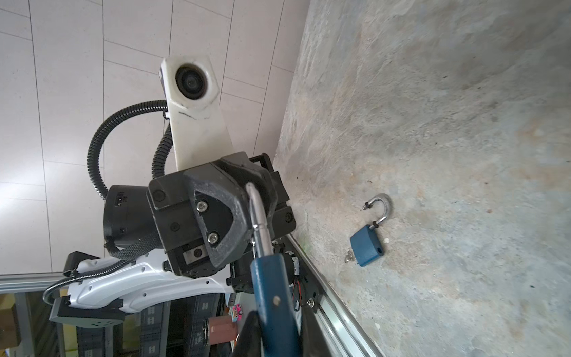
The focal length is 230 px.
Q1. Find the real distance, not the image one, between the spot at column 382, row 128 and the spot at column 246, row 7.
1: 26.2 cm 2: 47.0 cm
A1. 2

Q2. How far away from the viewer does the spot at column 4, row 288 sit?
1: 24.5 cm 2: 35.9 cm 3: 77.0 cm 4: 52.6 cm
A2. 4

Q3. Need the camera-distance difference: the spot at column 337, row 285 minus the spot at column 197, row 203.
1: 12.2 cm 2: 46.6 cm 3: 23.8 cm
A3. 3

